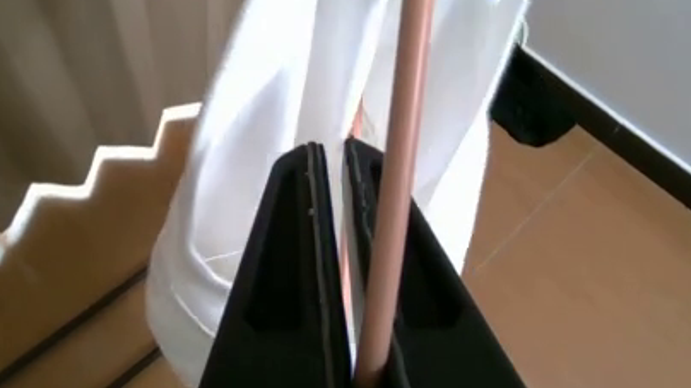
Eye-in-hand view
Euclidean the surface at (625, 175)–the surface at (638, 35): 0.39 m
Euclidean the surface at (631, 323)–the surface at (154, 170): 1.19 m
Euclidean the surface at (577, 238)–the surface at (565, 144): 0.31 m
depth to the surface at (24, 173): 1.17 m
closer to viewer the surface at (565, 144) vs the surface at (631, 323): the surface at (631, 323)
